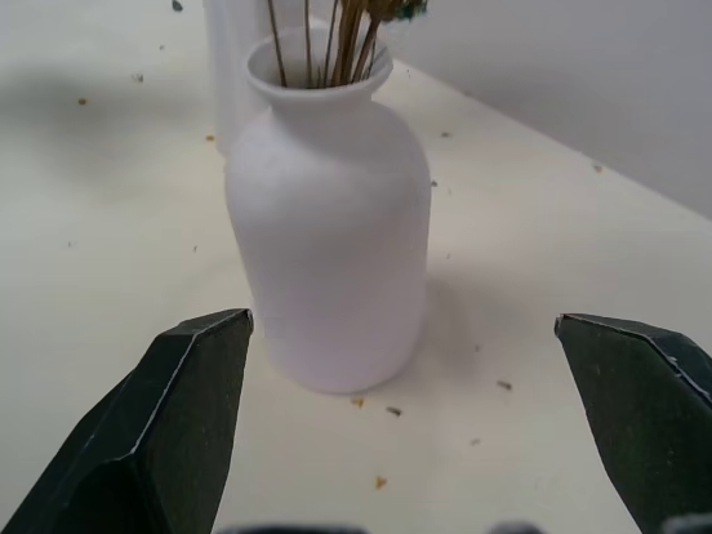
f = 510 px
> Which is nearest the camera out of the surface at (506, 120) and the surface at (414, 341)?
The surface at (414, 341)
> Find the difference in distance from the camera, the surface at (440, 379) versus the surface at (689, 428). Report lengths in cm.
17.3 centimetres
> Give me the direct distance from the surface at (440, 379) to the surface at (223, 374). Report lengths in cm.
16.9 centimetres
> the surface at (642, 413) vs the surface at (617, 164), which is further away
The surface at (617, 164)
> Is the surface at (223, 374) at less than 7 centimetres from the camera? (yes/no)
No
